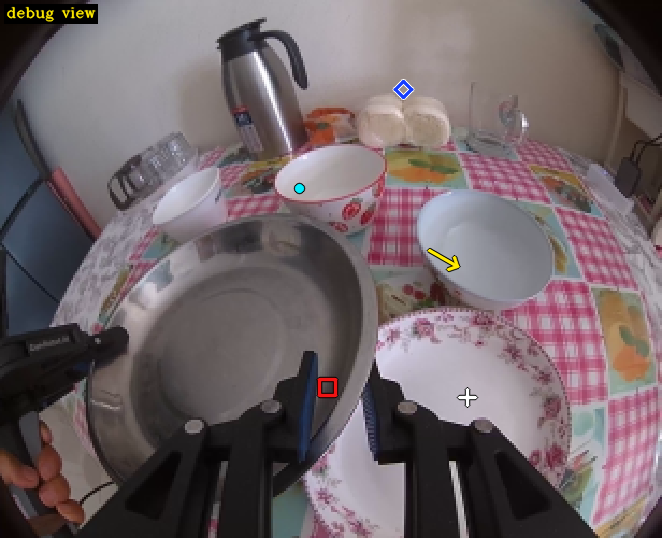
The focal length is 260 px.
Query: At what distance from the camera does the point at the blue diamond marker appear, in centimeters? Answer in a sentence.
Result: It's 38.5 cm away.
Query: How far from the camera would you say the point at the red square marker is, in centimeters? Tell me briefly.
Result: Roughly 13.9 cm.
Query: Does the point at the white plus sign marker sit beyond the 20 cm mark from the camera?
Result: no
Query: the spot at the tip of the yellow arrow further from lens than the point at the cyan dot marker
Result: no
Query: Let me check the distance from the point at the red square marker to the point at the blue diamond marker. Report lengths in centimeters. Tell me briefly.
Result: approx 55.0 cm
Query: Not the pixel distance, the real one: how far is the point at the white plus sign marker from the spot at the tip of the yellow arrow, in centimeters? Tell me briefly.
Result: Somewhere around 10.0 cm.
